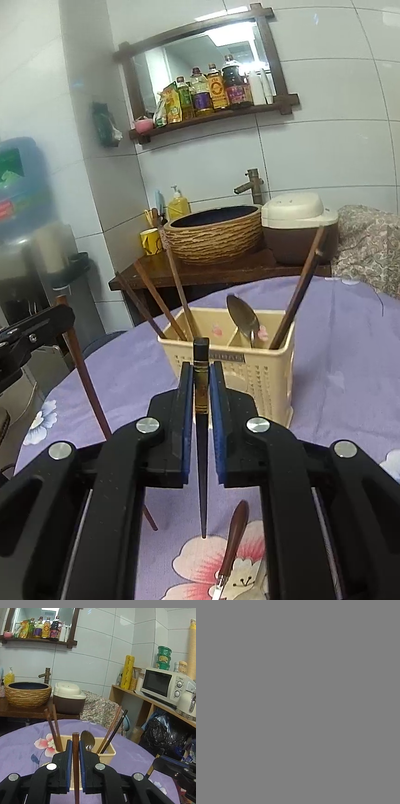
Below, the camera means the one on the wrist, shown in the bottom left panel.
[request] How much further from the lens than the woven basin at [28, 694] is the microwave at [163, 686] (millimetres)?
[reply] 200
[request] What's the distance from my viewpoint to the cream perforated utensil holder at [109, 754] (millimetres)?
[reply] 270
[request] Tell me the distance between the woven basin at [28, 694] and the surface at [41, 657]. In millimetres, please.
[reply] 523
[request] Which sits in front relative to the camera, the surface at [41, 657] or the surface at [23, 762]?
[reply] surface at [23, 762]
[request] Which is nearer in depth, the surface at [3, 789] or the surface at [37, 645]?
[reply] surface at [3, 789]
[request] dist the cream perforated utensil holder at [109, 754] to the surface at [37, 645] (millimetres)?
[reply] 1162
